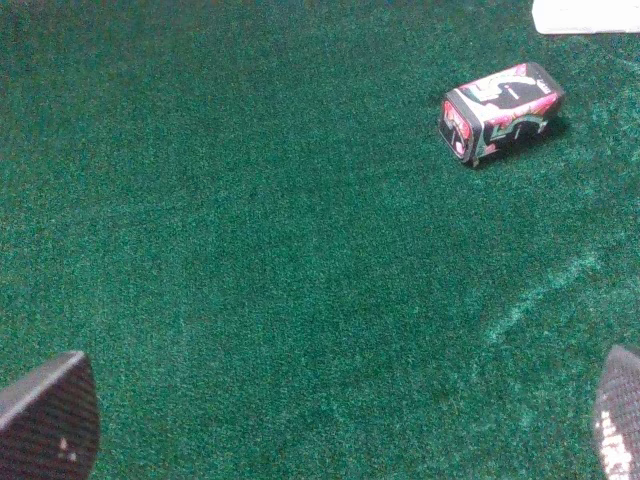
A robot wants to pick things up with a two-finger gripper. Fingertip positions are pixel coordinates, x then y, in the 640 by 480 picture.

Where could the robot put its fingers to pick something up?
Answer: [[438, 94], [528, 162]]

